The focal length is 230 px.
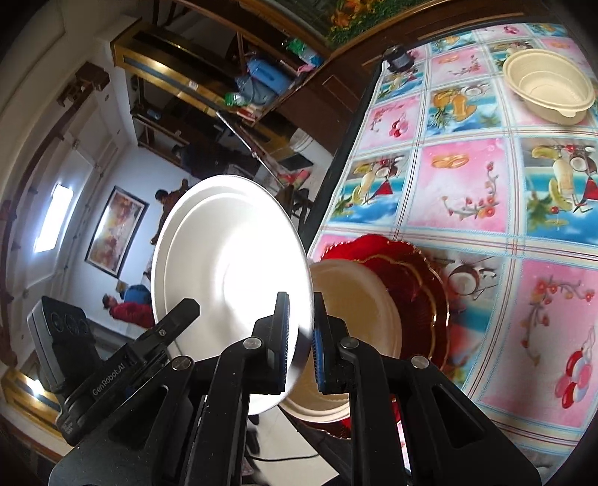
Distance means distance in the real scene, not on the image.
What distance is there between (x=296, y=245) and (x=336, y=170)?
35.1cm

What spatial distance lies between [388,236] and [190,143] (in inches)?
146.46

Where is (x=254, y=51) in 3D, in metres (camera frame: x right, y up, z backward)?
(-0.310, 1.438, -1.246)

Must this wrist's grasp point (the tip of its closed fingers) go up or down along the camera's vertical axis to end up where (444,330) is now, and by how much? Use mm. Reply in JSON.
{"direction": "down", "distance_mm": 34}

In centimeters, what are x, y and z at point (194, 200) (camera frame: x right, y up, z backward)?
(-7.4, 3.2, -15.3)

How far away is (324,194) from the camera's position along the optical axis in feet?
1.355

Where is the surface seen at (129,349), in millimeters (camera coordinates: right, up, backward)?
(-109, -68, -109)

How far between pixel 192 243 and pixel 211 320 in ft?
0.214

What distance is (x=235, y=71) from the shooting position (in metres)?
1.635

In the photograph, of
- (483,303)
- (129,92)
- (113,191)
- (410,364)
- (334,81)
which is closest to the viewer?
(410,364)

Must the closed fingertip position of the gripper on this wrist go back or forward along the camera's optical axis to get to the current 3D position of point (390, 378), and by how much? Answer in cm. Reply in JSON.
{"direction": "back", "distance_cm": 6.5}

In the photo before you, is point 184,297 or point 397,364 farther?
point 184,297

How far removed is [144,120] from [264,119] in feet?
8.095

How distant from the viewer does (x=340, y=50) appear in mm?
956

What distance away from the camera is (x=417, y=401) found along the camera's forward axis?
48 mm

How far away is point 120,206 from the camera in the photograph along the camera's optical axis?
12.335ft

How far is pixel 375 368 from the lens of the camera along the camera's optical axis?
0.062 metres

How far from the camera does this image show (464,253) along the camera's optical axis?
17.5 cm

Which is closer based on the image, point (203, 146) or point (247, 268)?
point (247, 268)

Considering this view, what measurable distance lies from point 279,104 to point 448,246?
5.364 feet

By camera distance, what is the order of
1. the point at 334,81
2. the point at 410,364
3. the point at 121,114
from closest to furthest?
the point at 410,364, the point at 334,81, the point at 121,114

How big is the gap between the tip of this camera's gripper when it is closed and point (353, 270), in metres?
0.064

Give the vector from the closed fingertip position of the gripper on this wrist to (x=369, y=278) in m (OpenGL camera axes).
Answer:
(0.054, 0.011, -0.036)

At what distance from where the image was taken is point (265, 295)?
6.06 inches

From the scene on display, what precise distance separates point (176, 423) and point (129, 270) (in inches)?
206.24

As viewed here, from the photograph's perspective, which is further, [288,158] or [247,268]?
[288,158]

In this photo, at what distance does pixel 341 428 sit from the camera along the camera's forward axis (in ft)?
0.494
